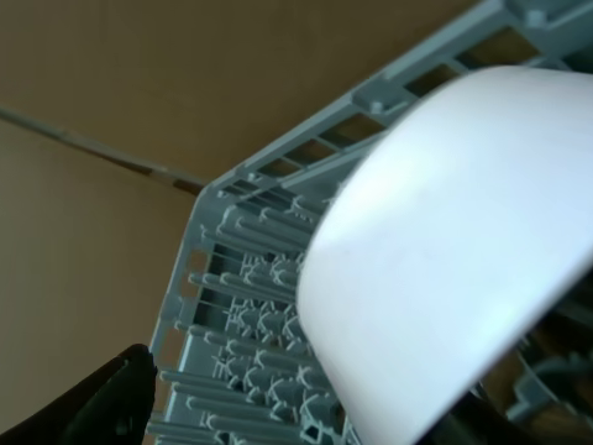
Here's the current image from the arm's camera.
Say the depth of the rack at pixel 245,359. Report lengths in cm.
42.1 cm
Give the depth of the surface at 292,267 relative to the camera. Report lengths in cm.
41.9 cm
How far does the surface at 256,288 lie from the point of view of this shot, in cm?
44.2 cm
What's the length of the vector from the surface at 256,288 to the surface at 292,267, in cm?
5.3 cm
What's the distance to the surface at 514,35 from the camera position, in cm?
17.1 cm
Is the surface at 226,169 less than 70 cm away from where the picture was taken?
Yes
